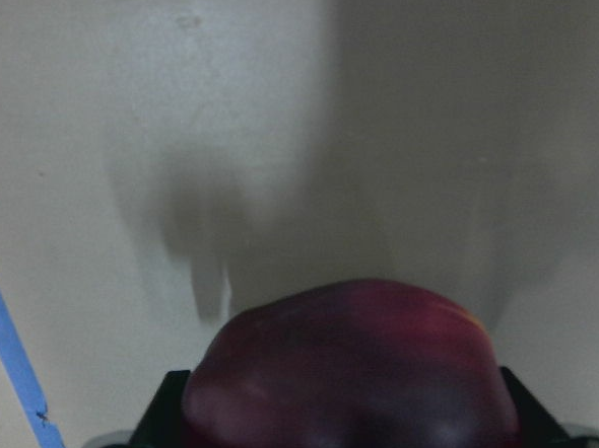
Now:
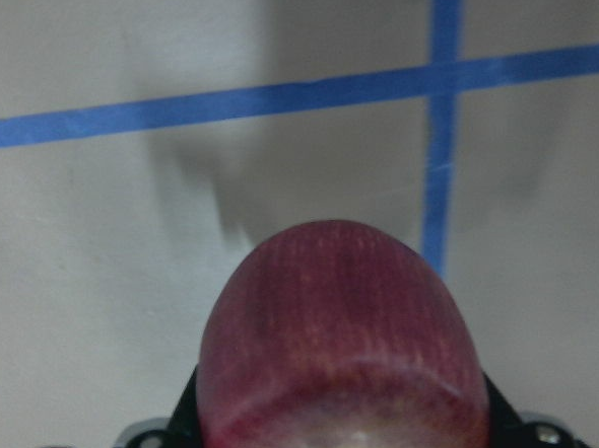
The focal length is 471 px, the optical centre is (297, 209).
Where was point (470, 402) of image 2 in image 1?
on the gripper
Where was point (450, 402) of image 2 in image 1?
moved
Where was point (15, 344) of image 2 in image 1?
out of view
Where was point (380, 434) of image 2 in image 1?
out of view
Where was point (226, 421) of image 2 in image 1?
moved
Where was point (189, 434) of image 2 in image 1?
on the gripper
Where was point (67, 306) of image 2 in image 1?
out of view
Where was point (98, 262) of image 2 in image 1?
out of view
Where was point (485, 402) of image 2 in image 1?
on the gripper
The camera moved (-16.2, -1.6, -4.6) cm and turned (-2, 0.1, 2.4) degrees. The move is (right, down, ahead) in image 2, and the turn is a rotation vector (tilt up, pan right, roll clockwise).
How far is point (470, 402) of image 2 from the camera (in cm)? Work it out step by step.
In image 1: it moves with the camera, so can't triangulate
Depth ~ 11.4 cm
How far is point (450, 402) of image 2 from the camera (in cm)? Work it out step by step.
In image 1: it moved, so can't triangulate
Depth ~ 10.9 cm
